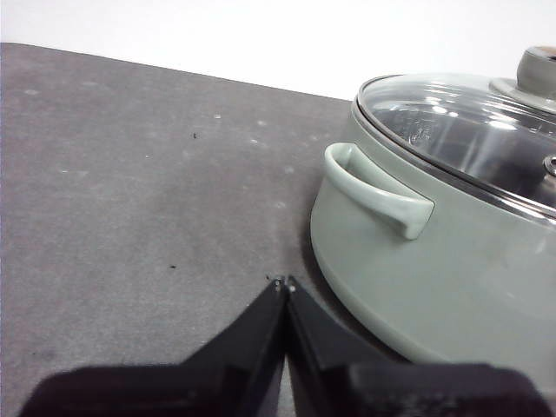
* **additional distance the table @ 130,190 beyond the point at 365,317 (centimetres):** 10.9
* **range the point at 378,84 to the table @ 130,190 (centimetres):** 24.3
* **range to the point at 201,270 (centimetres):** 30.5
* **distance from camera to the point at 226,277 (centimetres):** 30.5
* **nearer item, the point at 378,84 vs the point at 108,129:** point at 378,84
